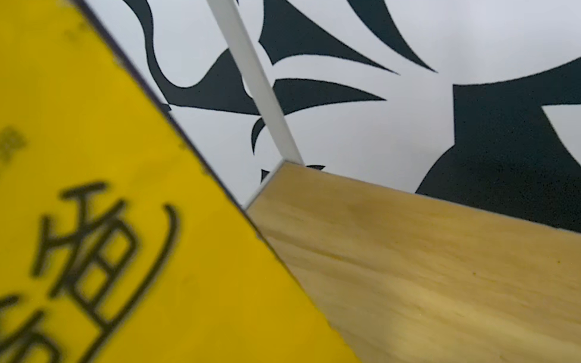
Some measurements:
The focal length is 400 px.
### Camera-to-point at (x=499, y=243) range?
a) 12 centimeters
b) 34 centimeters
c) 7 centimeters
d) 21 centimeters
a

### What's the distance between the point at (x=97, y=188) and the point at (x=499, y=243)?
a) 17 centimeters
b) 8 centimeters
c) 6 centimeters
d) 12 centimeters
d

### How far is the point at (x=211, y=259) from me, looking through this camera?
a) 4 centimeters
b) 7 centimeters
b

### How far off is the point at (x=211, y=259) from the point at (x=510, y=234)?
a) 19 centimeters
b) 10 centimeters
b

